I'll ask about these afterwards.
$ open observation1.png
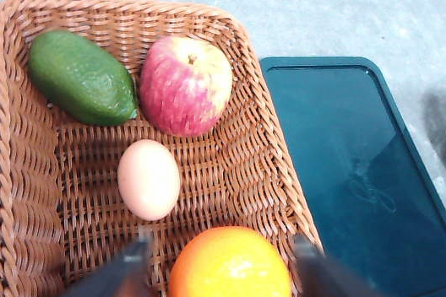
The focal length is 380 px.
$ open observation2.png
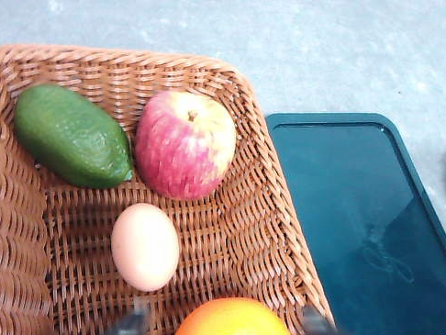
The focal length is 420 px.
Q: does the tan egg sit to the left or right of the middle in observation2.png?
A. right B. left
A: B
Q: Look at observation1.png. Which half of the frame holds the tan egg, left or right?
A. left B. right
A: A
